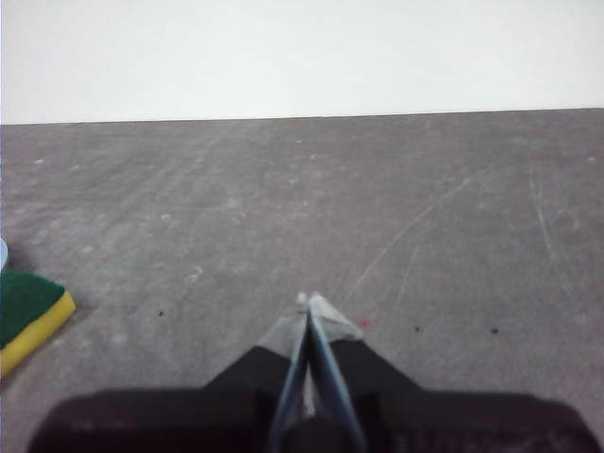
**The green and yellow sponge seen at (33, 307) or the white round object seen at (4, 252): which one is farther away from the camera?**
That's the white round object.

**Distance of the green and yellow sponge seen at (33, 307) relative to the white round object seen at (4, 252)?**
Close to 0.113 m.

